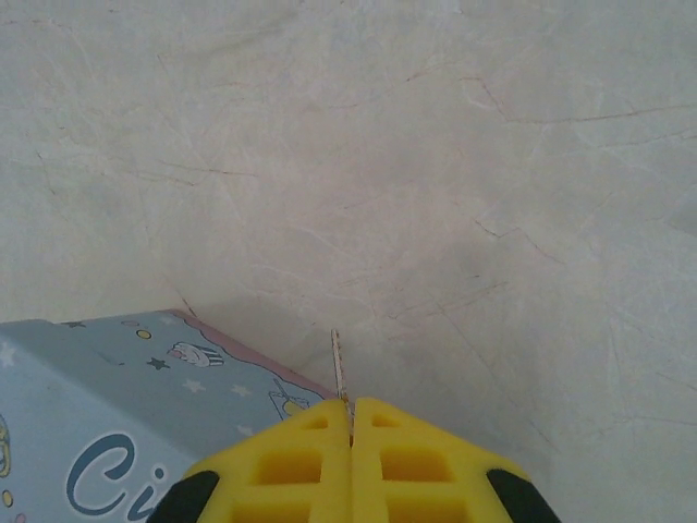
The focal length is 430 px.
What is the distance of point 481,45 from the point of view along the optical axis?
0.496 ft

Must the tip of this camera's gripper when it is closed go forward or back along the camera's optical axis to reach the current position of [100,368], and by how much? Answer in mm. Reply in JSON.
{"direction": "forward", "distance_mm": 20}

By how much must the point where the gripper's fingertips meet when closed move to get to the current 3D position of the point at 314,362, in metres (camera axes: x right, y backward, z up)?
(-0.013, -0.072, -0.003)

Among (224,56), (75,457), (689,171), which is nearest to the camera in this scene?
(75,457)

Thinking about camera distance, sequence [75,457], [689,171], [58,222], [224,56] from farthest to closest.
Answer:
[58,222]
[224,56]
[689,171]
[75,457]

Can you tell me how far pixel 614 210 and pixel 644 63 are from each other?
0.159ft

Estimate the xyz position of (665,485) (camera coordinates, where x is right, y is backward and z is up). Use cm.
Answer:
(10.2, -13.4, -7.0)

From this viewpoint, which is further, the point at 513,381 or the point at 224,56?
the point at 224,56

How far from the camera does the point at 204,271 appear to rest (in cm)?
17.8

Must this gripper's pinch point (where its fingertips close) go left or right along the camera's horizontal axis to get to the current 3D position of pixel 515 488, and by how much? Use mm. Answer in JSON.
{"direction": "right", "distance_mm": 23}

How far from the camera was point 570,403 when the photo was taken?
0.141 metres

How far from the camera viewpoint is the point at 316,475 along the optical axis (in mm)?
72

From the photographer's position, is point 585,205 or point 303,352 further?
point 303,352

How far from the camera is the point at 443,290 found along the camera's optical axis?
6.02 inches

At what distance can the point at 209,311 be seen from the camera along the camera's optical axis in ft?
0.581

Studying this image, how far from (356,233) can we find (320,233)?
0.014 m

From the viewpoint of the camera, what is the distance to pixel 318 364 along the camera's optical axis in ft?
0.539

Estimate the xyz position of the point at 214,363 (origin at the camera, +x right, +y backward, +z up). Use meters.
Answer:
(-0.044, -0.145, -0.034)

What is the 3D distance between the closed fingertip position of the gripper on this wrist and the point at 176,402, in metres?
0.050

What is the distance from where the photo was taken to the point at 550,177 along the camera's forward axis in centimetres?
14.4

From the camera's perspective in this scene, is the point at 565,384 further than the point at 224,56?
No

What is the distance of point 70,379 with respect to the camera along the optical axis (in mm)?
103

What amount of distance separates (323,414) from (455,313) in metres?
0.082

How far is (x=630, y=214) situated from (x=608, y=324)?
3.7 cm

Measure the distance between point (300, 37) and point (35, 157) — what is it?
14.1 centimetres

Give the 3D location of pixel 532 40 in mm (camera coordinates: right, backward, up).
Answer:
(65, -147, 77)

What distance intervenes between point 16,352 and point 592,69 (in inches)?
7.48
